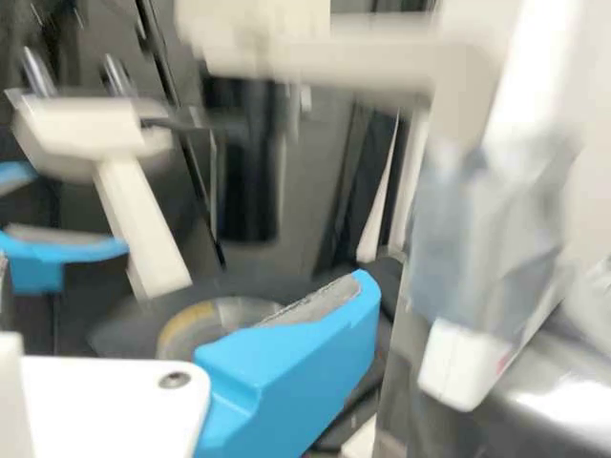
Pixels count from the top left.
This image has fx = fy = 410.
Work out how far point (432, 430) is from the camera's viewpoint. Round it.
about 18 centimetres
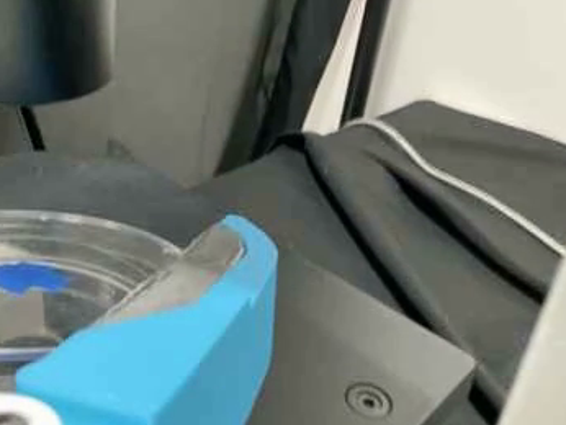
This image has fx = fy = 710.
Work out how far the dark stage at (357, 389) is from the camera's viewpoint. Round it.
about 20 centimetres
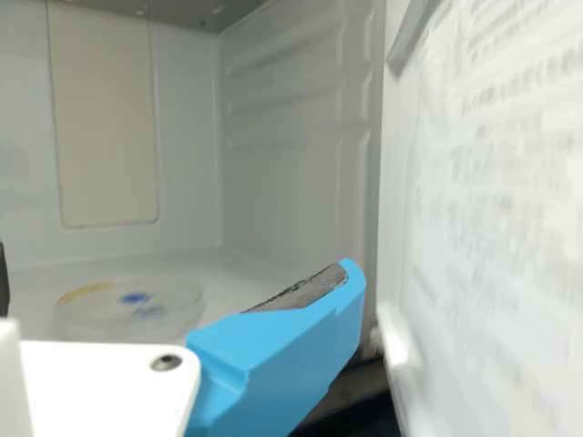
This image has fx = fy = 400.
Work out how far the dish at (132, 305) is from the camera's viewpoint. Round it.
about 27 centimetres
